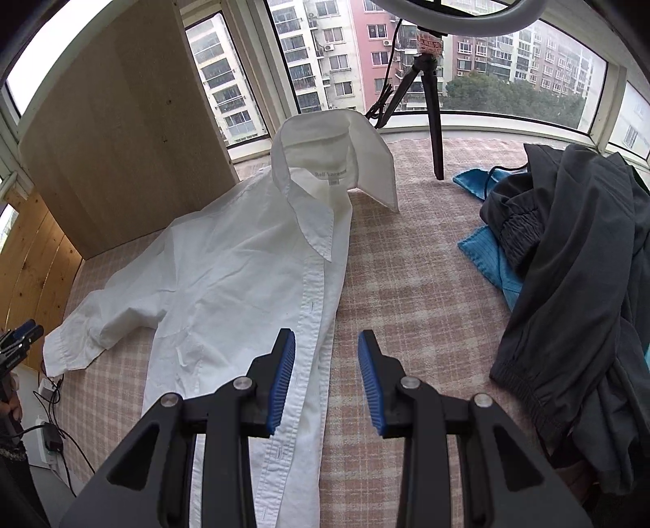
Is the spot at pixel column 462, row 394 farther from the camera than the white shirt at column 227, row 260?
nope
